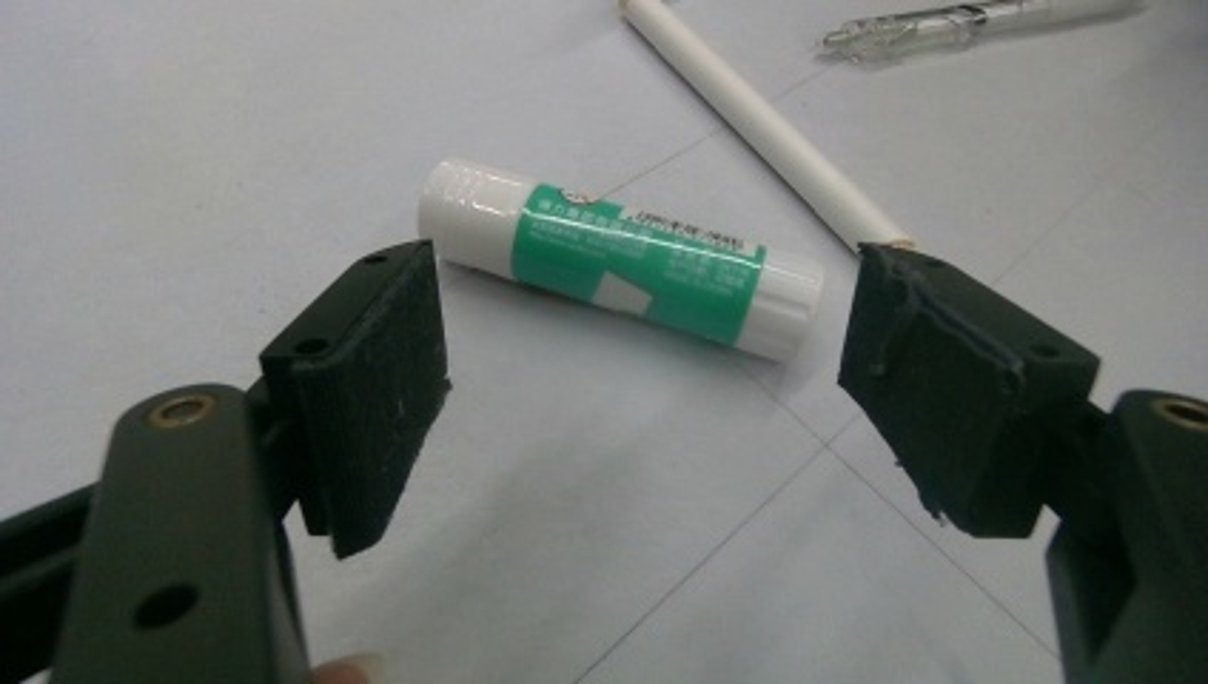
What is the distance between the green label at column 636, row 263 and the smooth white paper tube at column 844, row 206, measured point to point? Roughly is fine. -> 3 inches
